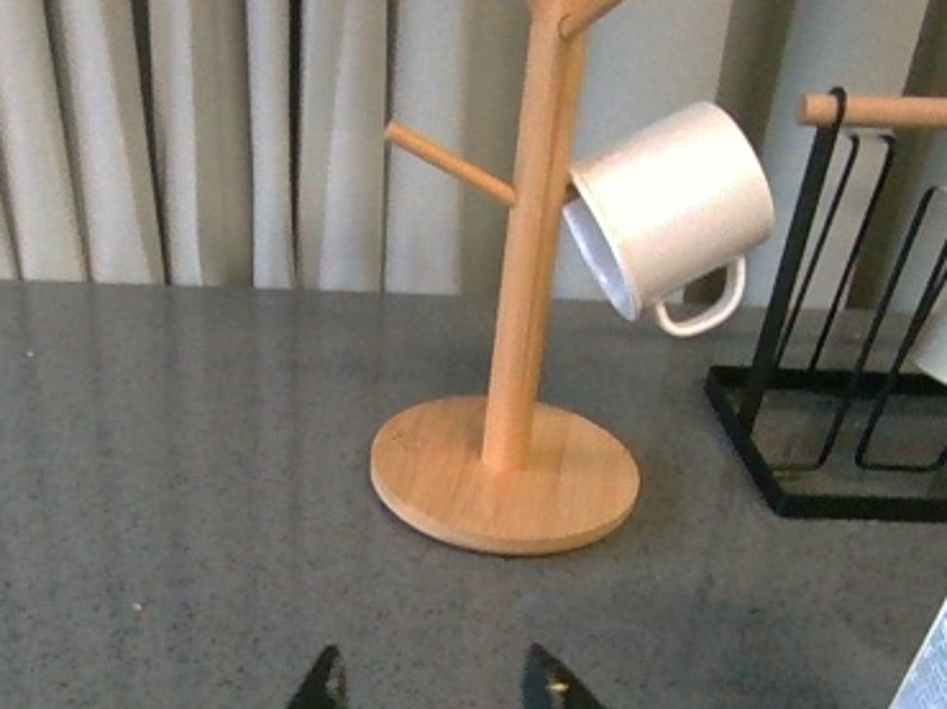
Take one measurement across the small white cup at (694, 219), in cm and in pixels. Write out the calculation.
Physical size ~ 8.5 cm
Opposite edges: (590, 271), (767, 184)
Size in pixels = sqrt((767 - 590)**2 + (271 - 184)**2) = 197 px
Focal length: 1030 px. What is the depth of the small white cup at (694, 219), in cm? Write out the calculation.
Depth = focal length * physical size / size in pixels = 1030 * 8.5 / 197 = 44.4 cm
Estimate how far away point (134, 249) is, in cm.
68.4
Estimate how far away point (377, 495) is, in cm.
49.2
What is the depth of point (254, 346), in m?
0.634
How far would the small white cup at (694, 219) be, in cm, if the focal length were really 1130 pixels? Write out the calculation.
Depth = focal length * physical size / size in pixels = 1130 * 8.5 / 197 = 48.8 cm
